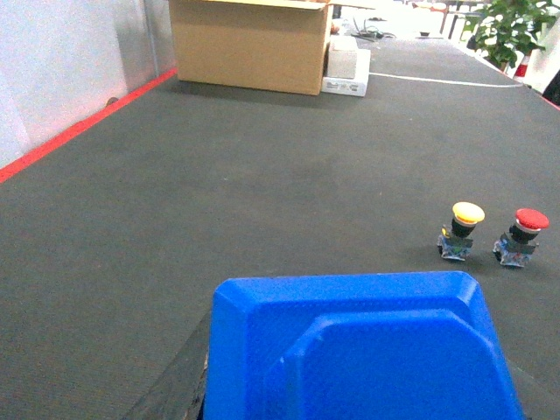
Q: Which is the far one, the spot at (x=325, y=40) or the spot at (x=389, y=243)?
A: Between the spot at (x=389, y=243) and the spot at (x=325, y=40), the one that lies farther from the camera is the spot at (x=325, y=40).
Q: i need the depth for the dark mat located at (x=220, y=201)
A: The distance from the camera to the dark mat located at (x=220, y=201) is 599 mm.
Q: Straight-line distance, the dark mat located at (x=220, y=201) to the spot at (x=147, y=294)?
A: The Euclidean distance from the dark mat located at (x=220, y=201) to the spot at (x=147, y=294) measures 217 mm.
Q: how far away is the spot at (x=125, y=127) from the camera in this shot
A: From the viewpoint of this photo, the spot at (x=125, y=127) is 834 mm away.
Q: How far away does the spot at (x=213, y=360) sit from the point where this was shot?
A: The camera's distance to the spot at (x=213, y=360) comes out to 65 mm.
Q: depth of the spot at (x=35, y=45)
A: The spot at (x=35, y=45) lies at roughly 705 mm from the camera.
